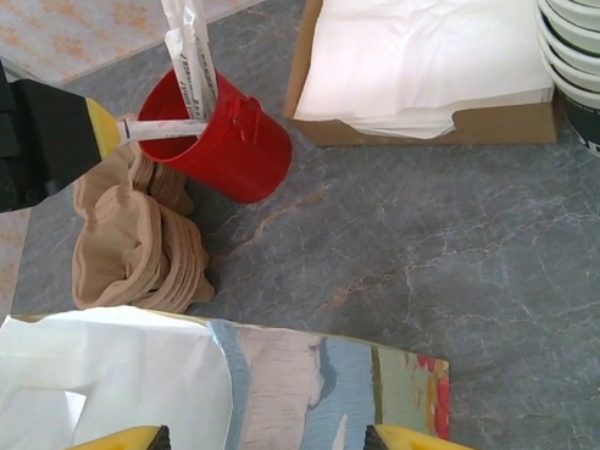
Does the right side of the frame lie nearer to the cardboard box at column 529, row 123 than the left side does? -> Yes.
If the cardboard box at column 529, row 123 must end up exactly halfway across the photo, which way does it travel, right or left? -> Left.
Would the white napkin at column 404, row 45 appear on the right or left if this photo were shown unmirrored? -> Right.
